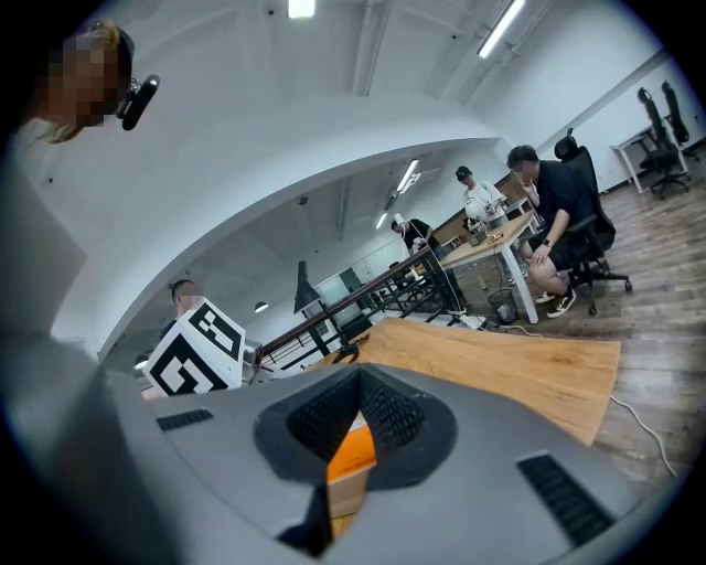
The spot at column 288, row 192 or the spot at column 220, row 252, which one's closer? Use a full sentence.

Comparing the spot at column 220, row 252 with the spot at column 288, row 192, the nearer to the camera is the spot at column 288, row 192.

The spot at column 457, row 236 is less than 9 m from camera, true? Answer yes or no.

Yes

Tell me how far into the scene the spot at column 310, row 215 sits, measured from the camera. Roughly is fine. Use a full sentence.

Measured from the camera, the spot at column 310, row 215 is 4.3 m away.

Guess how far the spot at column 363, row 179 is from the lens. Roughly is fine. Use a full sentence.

Seen from the camera, the spot at column 363, row 179 lies at a depth of 3.9 m.

